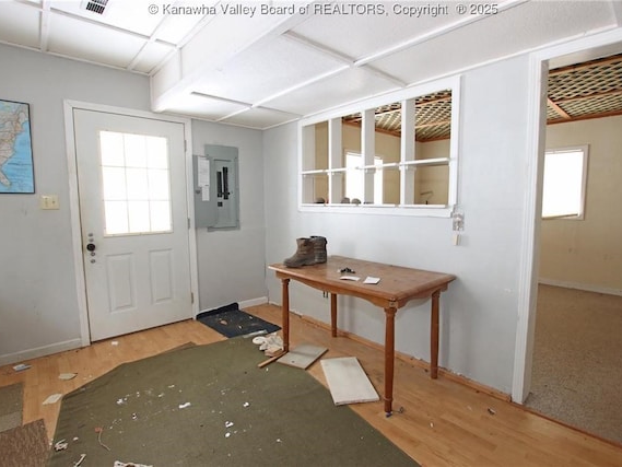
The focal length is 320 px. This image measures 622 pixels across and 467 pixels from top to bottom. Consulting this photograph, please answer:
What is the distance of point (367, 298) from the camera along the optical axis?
1994mm

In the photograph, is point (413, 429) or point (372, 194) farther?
point (372, 194)

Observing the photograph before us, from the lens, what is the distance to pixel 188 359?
269cm

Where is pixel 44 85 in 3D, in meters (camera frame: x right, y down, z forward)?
(-2.13, -1.18, 2.67)

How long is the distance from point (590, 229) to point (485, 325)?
3.72 m

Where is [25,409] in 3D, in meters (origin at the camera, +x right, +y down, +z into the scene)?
(-1.78, 1.10, 2.09)

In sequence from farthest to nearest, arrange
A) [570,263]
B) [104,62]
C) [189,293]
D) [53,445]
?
[570,263] > [189,293] > [104,62] > [53,445]

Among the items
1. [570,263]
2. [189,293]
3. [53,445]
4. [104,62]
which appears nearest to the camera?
[53,445]

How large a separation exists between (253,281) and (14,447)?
2506 mm

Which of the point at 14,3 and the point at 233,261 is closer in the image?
the point at 14,3

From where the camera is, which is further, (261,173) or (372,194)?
(261,173)

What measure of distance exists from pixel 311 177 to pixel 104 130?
1.95 meters

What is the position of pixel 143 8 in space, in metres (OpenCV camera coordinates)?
(-1.02, -1.38, 2.02)

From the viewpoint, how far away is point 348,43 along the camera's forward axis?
1.80m

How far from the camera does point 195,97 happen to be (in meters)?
2.72

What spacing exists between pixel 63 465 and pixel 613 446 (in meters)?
2.80

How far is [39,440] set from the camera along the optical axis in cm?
182

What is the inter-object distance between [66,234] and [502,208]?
3.40 meters

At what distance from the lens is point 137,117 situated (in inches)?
122

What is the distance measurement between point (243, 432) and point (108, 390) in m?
1.09

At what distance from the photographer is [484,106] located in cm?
209

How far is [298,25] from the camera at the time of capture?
5.36ft

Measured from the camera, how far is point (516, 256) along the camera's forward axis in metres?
1.98
